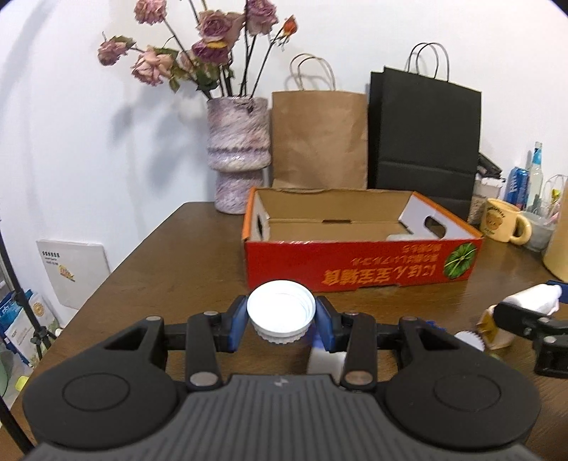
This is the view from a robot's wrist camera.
Distance of the red cardboard box at (355, 264) relative to the flower vase at (238, 142)? No need to be exact. Don't use digits.
Thirty-two centimetres
Out of the point at (485, 101) and the red cardboard box at (355, 264), which is closer in?
The red cardboard box at (355, 264)
How much farther into the scene does the flower vase at (238, 142) lie than the white screw cap at (281, 310)? No need to be exact. Don't use digits.
Thirty-three centimetres
Order the point at (303, 231) and the point at (259, 357) by distance to the camera: which is closest?
The point at (259, 357)
Checking: how far is the brown bag at (320, 138) from my camera right now? No need to be exact. Don't use digits.
Fifty-two centimetres
How far is the black bag at (424, 131) from me, looking through this camera? No need to be exact. Don't use digits.
Forty-six centimetres
distance from the white screw cap at (281, 310) to the brown bag at (320, 138)? No need to be exact. Don't use digits.
Forty-six centimetres
Guess how far the point at (184, 276) is from the lens. No need to be exact. Don't use digits.
Thirty-three centimetres
